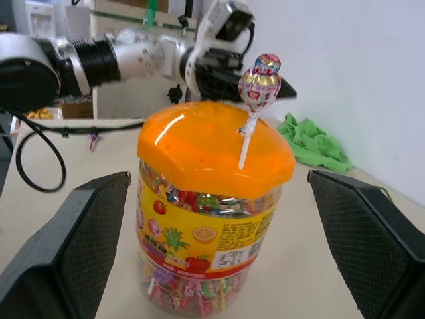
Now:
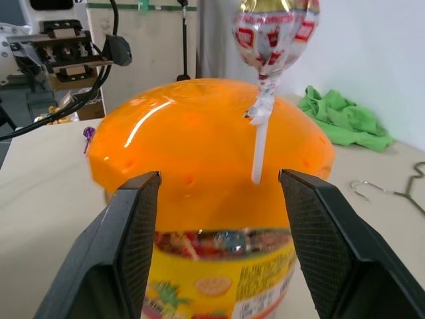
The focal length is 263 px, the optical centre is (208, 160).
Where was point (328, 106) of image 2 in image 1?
[303, 132]
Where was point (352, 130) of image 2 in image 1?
[320, 154]
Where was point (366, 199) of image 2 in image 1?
hidden
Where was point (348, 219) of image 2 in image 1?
on the gripper
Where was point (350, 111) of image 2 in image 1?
[320, 139]
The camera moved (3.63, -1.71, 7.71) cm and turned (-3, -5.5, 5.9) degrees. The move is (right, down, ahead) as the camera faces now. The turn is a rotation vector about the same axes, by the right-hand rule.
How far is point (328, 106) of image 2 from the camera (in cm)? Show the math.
Match in image 1: (303, 132)
Lens distortion: small
With the camera's turn undone = (303, 132) rotated by (3, 5.5, -5.9) degrees = (329, 105)
Parallax in x = 329 − 328 = 1 px, too small to triangulate
Depth by eye ≈ 68.2 cm
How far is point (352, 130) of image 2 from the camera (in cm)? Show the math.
Match in image 1: (320, 154)
Lens distortion: small
With the camera's turn undone = (320, 154) rotated by (3, 5.5, -5.9) degrees = (350, 126)
Parallax in y = 126 − 130 = -4 px, too small to triangulate
Depth by eye ≈ 62.5 cm
